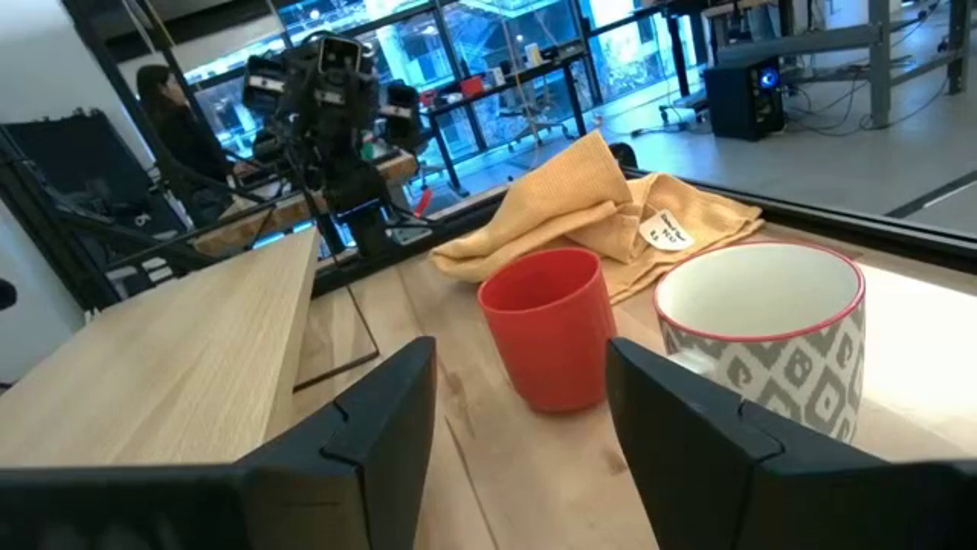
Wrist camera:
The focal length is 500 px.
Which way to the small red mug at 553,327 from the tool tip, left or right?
Right
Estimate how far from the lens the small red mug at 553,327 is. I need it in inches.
Roughly 11.9 inches
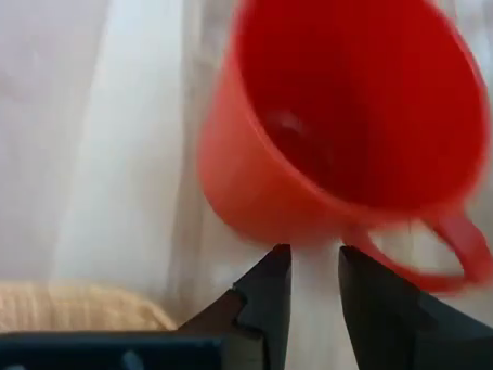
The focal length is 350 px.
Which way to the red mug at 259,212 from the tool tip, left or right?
Left
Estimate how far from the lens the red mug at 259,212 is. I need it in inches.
Roughly 4.8 inches
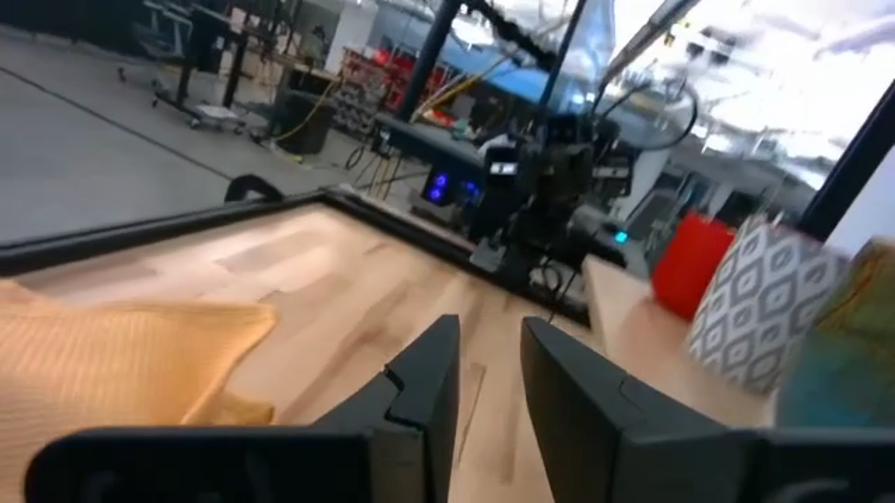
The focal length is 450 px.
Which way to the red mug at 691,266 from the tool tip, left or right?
Right
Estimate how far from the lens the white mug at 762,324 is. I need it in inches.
Roughly 12.3 inches
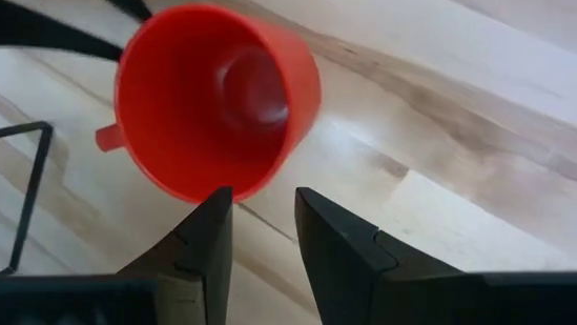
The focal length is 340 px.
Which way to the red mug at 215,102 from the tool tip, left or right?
Left
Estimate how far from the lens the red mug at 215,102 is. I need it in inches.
Roughly 8.7 inches
